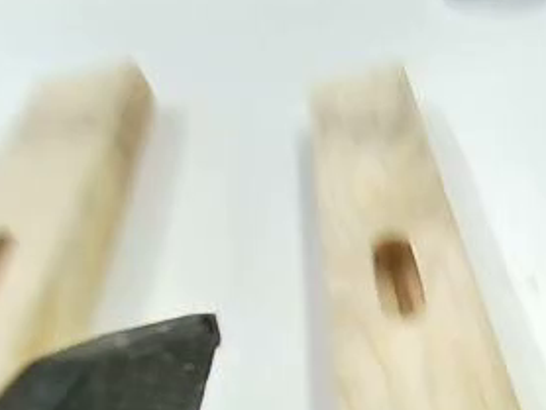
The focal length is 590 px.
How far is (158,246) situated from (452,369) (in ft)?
0.399

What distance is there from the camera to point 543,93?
0.835 feet

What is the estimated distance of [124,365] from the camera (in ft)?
0.248

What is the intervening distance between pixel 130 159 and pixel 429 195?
0.397 ft

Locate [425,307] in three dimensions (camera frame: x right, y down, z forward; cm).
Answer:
(3.9, 2.6, 14.9)

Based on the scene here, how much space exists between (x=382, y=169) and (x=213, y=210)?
0.068m

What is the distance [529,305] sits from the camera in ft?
0.560

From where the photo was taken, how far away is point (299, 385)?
0.163 meters

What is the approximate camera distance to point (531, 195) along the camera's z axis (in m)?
0.207

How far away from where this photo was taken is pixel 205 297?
19.6 cm

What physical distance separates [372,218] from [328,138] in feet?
0.156

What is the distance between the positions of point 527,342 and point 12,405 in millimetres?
139

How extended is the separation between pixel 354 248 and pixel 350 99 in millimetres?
82

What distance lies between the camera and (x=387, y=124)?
0.710 feet

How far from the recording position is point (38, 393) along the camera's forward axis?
0.068 metres

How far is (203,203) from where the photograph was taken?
0.769ft

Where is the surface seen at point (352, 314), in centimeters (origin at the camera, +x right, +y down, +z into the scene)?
(2.0, 2.8, 15.0)

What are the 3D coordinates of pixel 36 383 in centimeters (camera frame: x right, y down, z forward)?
(-2.6, 2.0, 7.0)
